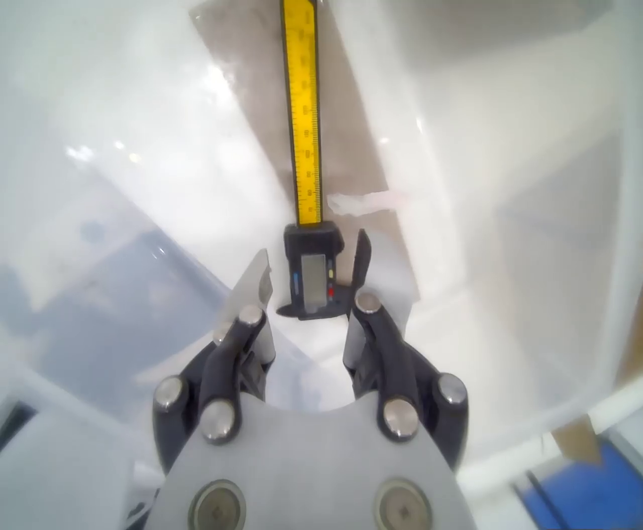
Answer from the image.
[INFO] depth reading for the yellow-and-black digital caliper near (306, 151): 111mm.
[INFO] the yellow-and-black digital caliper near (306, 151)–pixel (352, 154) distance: 37mm.
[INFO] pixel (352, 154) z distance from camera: 137mm.
